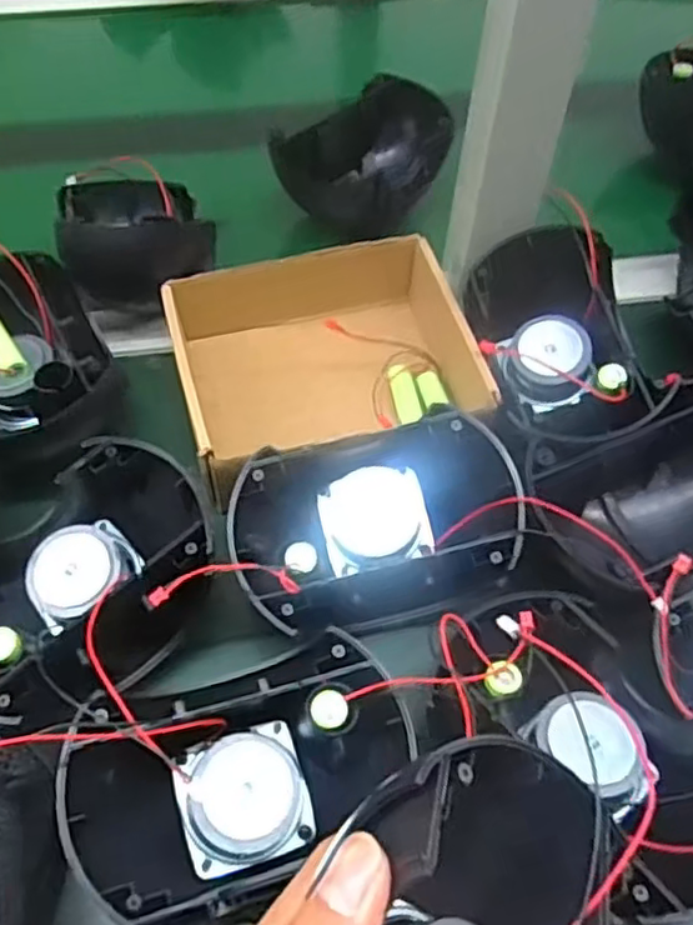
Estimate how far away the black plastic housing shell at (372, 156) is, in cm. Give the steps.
Edges: (291, 199), (450, 110)
True size ≈ 13.2 cm
Apparent size = √((450 - 291)² + (199 - 110)²) = 182 px
Focal length ≈ 790 px
Depth = focal length × true size / apparent size = 790 × 13.2 / 182 = 57.3 cm
